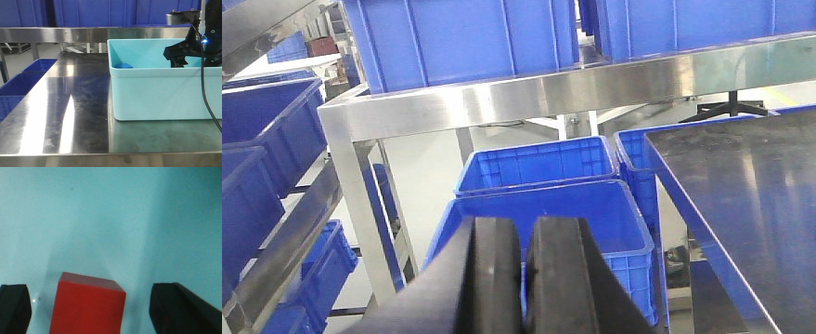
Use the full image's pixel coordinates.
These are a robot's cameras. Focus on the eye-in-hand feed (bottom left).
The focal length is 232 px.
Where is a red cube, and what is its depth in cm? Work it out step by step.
Pixel: (88, 312)
Opposite edges: (52, 310), (121, 322)
Size in the image = sqrt((121 - 52)^2 + (322 - 310)^2) = 70 px
Actual size ≈ 3.5 cm
Depth = focal length * actual size / size in the image = 232 * 3.5 / 70 = 11.6 cm
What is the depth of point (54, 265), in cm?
15.9
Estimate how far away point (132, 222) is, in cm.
16.4
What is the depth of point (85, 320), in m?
0.117
